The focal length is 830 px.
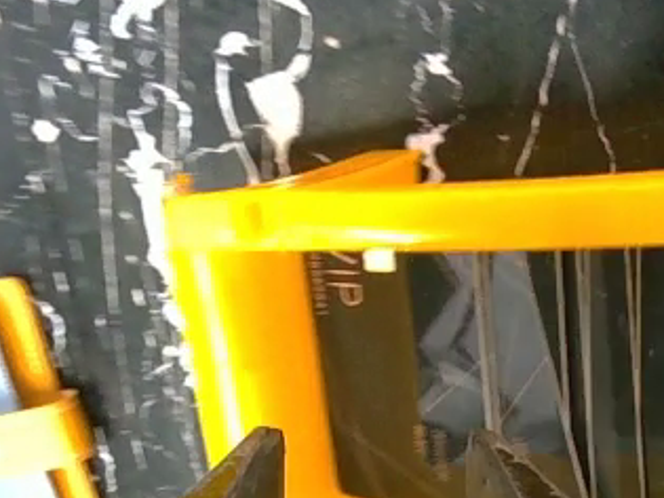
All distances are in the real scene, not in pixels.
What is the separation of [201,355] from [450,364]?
0.066 meters

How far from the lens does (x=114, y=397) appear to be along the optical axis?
10.84 inches

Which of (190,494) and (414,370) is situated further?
(414,370)

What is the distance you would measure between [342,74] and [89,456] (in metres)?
0.155

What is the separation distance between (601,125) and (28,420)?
0.195 meters

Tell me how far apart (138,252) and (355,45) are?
0.094m

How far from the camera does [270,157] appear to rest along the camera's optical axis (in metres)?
0.231

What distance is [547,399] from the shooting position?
0.682 feet

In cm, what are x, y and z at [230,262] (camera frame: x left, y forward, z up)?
(2.3, 19.4, -0.4)

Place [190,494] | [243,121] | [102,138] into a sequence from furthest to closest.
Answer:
1. [102,138]
2. [243,121]
3. [190,494]

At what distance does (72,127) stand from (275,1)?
3.04 inches

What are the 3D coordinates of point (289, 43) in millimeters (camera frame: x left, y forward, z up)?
(10, 221, 52)

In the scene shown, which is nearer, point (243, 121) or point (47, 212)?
point (243, 121)

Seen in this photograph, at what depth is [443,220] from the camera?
0.131 metres

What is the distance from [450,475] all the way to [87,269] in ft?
0.429

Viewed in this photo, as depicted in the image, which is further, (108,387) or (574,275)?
(108,387)

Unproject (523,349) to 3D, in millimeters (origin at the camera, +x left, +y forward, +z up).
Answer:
(-49, 208, -26)

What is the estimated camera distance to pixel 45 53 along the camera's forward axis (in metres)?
0.254

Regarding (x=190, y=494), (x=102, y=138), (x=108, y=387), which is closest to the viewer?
(x=190, y=494)

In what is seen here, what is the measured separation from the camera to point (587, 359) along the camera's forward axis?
20.2 centimetres

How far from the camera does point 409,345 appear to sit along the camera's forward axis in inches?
8.71

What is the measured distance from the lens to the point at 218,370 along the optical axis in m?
0.197

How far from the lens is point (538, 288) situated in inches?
8.00
